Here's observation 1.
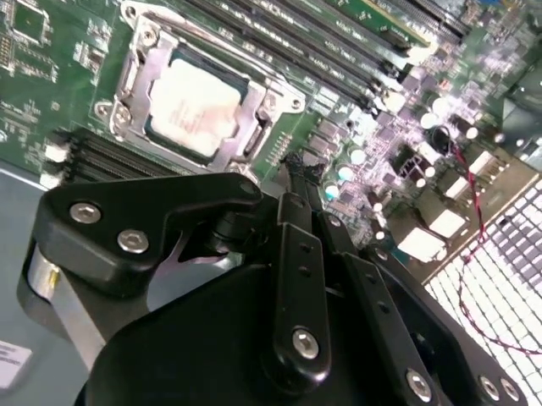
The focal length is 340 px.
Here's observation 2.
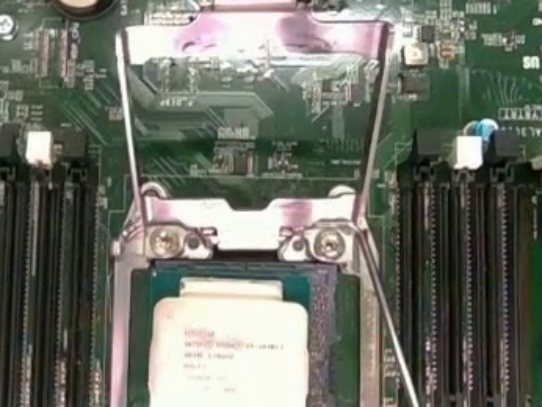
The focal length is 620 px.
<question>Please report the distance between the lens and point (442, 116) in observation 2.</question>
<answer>Point (442, 116) in observation 2 sits about 190 mm away.</answer>
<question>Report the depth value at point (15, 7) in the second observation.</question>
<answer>Roughly 181 mm from the viewpoint.</answer>
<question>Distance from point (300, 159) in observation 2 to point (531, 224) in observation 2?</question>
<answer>About 65 mm, straight-line.</answer>
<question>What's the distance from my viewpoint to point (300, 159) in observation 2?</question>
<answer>It's about 185 mm away.</answer>
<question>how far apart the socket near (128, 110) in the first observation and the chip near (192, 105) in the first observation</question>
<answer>Around 37 mm, point to point.</answer>
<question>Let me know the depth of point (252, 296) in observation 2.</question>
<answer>Looks like 174 mm.</answer>
